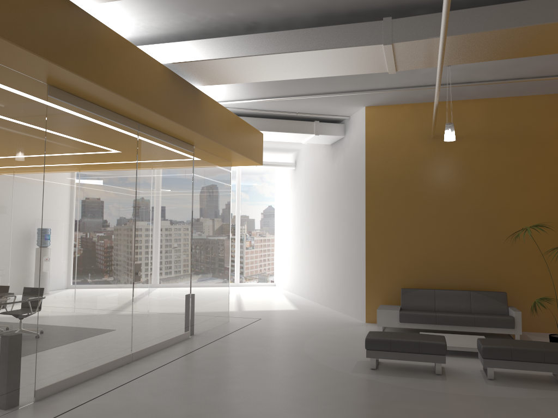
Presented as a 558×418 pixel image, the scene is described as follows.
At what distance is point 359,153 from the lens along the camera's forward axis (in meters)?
10.4

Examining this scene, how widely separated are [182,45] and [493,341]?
558 cm

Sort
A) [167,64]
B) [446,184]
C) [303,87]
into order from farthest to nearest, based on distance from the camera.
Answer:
[446,184], [303,87], [167,64]

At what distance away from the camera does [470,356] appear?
706 centimetres

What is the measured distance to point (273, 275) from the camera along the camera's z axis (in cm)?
1772

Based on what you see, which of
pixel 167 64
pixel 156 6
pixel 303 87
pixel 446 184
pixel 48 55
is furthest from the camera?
pixel 446 184

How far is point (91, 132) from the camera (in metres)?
5.79

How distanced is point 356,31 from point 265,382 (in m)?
4.33

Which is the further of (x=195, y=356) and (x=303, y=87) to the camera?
(x=303, y=87)

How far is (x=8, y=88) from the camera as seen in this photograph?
4618mm

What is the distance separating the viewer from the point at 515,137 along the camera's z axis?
9.32m

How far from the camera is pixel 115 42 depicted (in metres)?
5.42

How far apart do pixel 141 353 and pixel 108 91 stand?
3.61m

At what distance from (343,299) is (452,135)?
496 cm

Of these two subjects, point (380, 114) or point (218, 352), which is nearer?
point (218, 352)

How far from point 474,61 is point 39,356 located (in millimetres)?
6266

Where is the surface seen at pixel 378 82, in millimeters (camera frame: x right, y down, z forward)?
(1785, -2261, 8626)

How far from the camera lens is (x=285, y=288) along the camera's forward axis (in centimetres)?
1630

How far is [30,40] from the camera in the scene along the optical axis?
424cm

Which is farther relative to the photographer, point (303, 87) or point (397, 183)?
point (397, 183)

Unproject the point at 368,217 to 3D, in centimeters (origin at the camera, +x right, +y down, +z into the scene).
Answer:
(185, 17, 1001)

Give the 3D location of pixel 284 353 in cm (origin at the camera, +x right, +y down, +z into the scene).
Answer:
(8, 213, 712)

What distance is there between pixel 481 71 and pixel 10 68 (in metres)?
6.90
